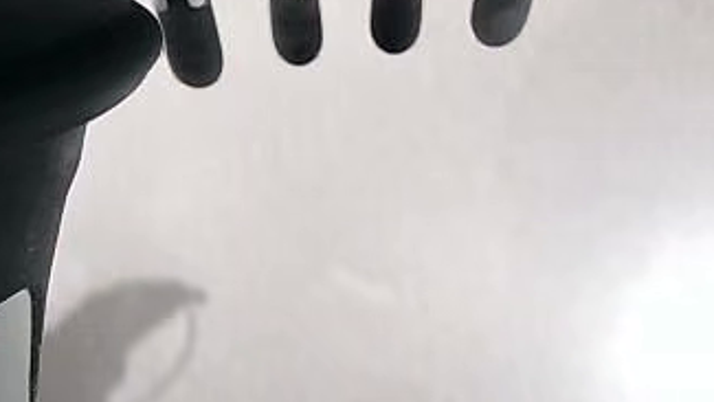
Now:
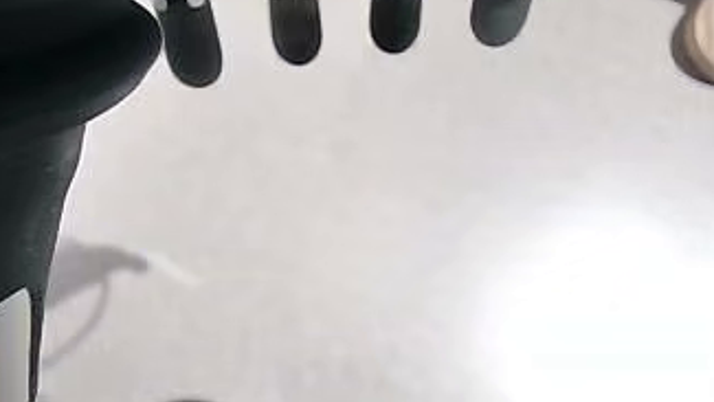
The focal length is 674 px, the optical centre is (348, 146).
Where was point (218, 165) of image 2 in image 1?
[390, 191]
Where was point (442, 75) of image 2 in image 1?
[610, 87]
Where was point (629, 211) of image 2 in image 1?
out of view
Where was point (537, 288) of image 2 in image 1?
out of view
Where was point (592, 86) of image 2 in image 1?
out of view
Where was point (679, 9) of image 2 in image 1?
out of view
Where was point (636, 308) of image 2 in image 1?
out of view
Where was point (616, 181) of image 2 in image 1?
out of view
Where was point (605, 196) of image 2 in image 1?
out of view
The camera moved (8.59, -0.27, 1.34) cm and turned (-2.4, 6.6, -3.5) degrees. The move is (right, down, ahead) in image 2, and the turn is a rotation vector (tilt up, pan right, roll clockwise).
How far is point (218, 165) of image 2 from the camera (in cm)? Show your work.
Match in image 1: (390, 191)
Lens distortion: small
With the camera's turn undone = (390, 191) rotated by (2.4, -6.6, 3.5) degrees = (310, 163)
Parallax in x = 310 - 218 = 92 px
Pixels from centre = 310 - 348 = -38 px
Depth = (focal length · move right - pixels from centre · move ahead) / parallax = (674 · 8.59 - (-38) · 1.34) / 92 = (5789.66 - (-50.92)) / 92 = 5840.58 / 92 = 63.5 cm
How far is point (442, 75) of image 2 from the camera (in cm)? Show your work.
Match in image 1: (610, 87)
Lens distortion: small
With the camera's turn undone = (610, 87) rotated by (2.4, -6.6, 3.5) degrees = (529, 74)
Parallax in x = 529 - 442 = 87 px
Pixels from centre = 529 - 348 = 181 px
Depth = (focal length · move right - pixels from centre · move ahead) / parallax = (674 · 8.59 - 181 · 1.34) / 87 = (5789.66 - 242.54) / 87 = 5547.12 / 87 = 63.8 cm
